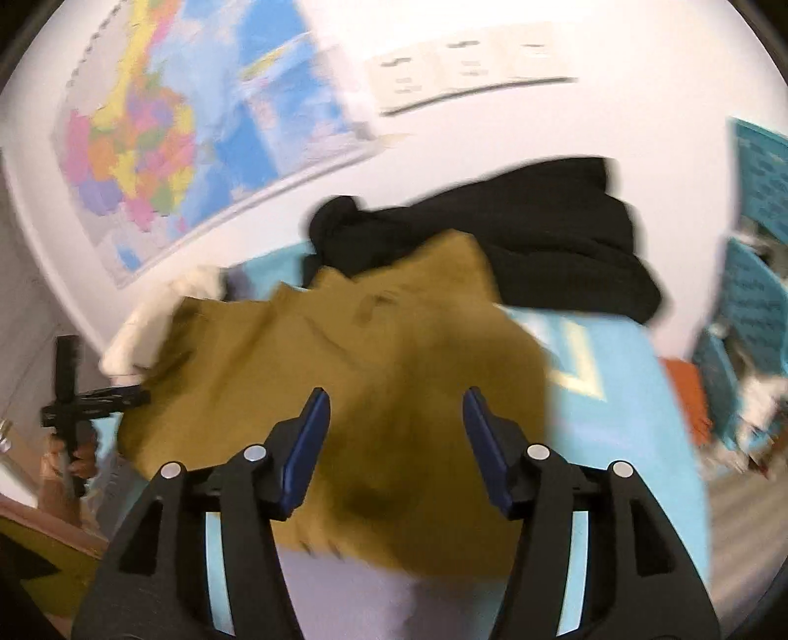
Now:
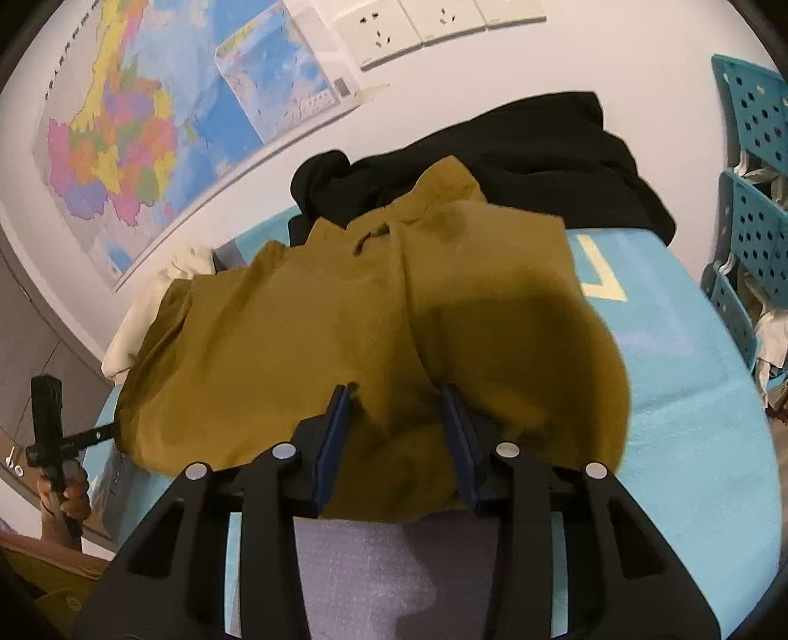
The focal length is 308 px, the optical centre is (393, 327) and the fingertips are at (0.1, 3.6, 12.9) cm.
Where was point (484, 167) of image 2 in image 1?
[491, 246]
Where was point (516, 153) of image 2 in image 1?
[522, 231]
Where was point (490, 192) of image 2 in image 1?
[492, 272]
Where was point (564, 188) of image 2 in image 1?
[560, 270]
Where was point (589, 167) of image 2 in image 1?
[586, 247]
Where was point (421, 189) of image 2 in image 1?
[426, 260]
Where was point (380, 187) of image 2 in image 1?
[390, 242]
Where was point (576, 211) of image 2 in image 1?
[568, 294]
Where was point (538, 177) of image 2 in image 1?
[537, 258]
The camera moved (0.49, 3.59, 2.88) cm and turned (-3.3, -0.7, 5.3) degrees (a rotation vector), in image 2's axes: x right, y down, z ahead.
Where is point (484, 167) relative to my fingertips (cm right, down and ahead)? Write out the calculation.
In image 1: (491, 246)
Lens distortion: too large to triangulate
Depth by eye: about 21.5 cm
Right of the camera: about 7.3 cm
Down from the camera: about -12.9 cm
Offset = (right, down, depth) - fingertips = (7.3, -12.9, 21.5) - (0.1, 3.6, 12.9) = (7.2, -16.5, 8.6) cm
Between the fingers? no
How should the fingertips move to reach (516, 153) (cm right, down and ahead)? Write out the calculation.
In image 1: (522, 231)
Lens distortion: too large to triangulate
Depth by eye: about 21.5 cm
Right of the camera: about 10.4 cm
Down from the camera: about -14.8 cm
Offset = (right, down, depth) - fingertips = (10.4, -14.8, 21.5) - (0.1, 3.6, 12.9) = (10.3, -18.4, 8.6) cm
Between the fingers? no
